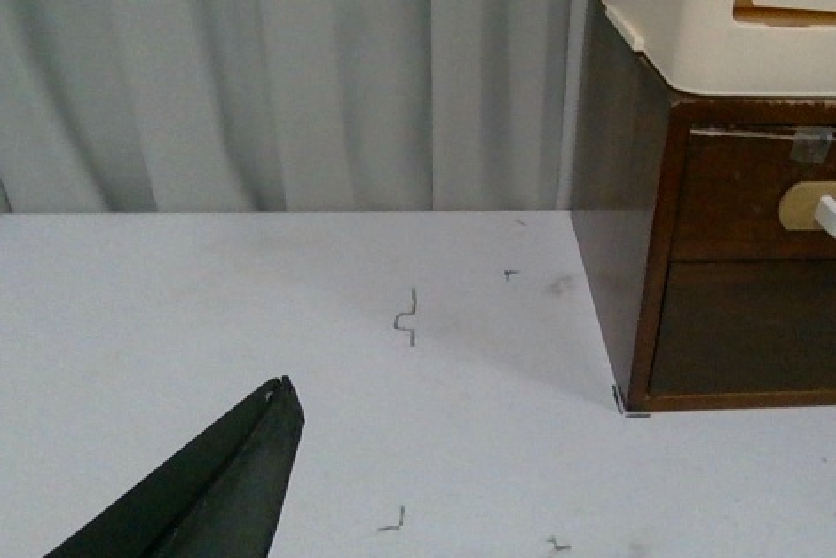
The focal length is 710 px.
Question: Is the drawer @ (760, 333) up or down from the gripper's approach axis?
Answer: down

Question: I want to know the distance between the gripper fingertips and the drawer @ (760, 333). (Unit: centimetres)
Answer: about 36.3 centimetres

